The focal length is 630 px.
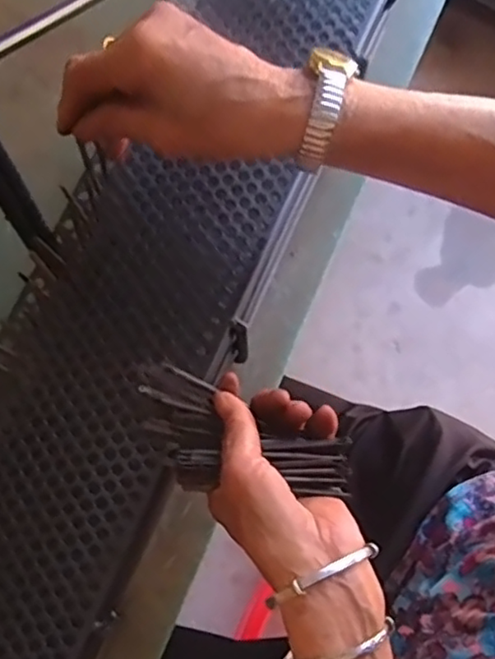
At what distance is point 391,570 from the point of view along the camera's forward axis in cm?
50.0

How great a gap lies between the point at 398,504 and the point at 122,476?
10.16 inches

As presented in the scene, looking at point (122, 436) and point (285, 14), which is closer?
point (122, 436)

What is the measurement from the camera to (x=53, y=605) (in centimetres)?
36.2

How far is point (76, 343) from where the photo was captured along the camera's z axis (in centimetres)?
42.1

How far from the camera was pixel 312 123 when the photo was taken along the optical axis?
14.12 inches

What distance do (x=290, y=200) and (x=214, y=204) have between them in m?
0.05

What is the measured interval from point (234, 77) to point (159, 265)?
0.13 m

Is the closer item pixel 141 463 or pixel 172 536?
pixel 141 463

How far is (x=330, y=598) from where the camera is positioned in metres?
0.30

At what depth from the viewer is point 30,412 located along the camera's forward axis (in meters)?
0.40

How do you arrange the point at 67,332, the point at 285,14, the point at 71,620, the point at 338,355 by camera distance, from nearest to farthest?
the point at 71,620 < the point at 67,332 < the point at 285,14 < the point at 338,355

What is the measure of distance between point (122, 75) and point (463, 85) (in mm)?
1377

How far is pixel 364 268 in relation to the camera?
4.012 feet

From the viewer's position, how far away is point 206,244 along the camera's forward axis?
439 mm

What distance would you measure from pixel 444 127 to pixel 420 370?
0.88 metres

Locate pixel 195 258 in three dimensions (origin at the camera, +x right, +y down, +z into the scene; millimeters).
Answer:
(-36, -46, 437)

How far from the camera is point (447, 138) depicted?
36.4 centimetres

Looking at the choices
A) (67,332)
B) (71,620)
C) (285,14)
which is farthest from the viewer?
(285,14)

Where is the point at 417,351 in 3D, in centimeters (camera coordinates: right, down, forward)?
(31.5, 4.6, 120.1)

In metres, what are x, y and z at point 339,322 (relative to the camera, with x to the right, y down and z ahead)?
(0.169, -0.008, 1.201)

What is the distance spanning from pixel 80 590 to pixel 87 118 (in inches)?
11.17

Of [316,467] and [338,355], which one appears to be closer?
[316,467]
